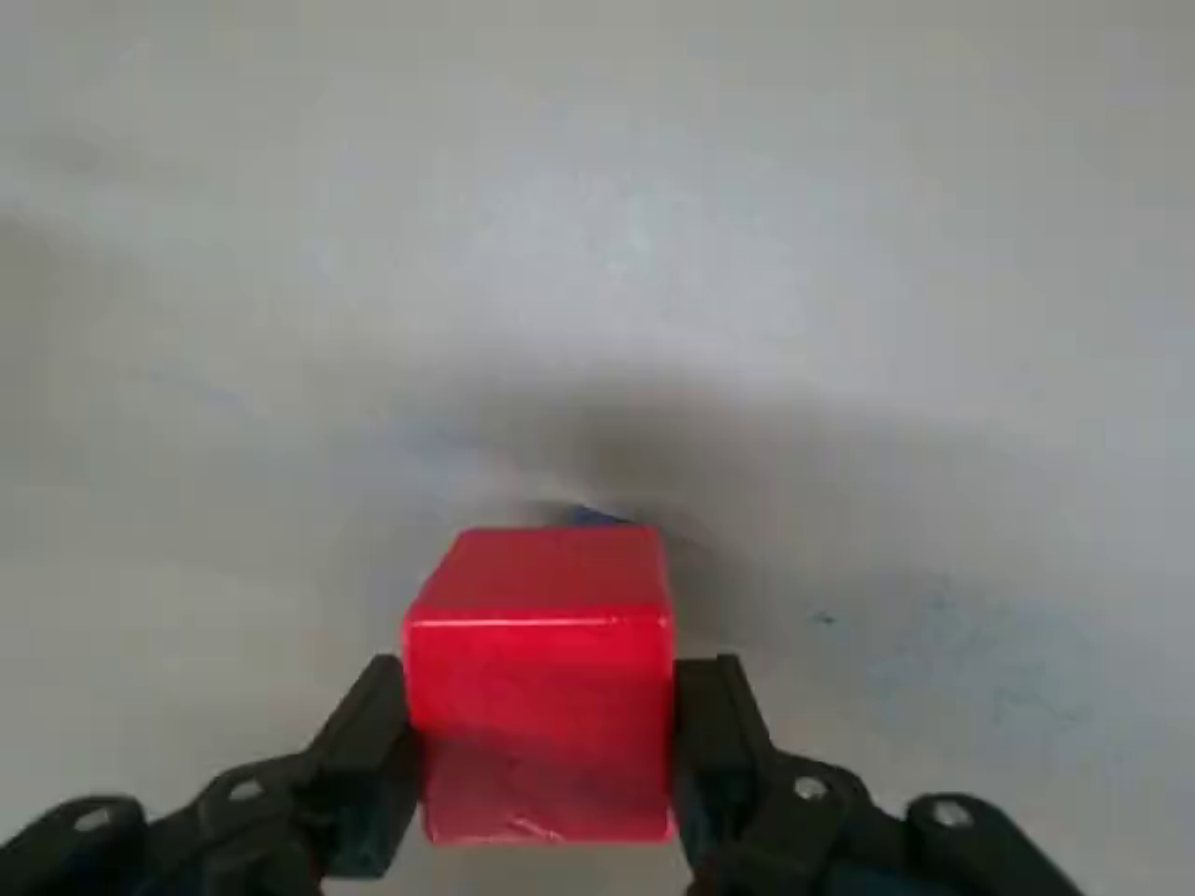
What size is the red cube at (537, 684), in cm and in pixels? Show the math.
Actual size ≈ 6.3 cm
Endpoints: (537, 529), (537, 839)
Size in the image = 839 - 529 = 310 px
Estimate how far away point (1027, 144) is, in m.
0.228
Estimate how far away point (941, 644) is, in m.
0.252
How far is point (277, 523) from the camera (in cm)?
26.1
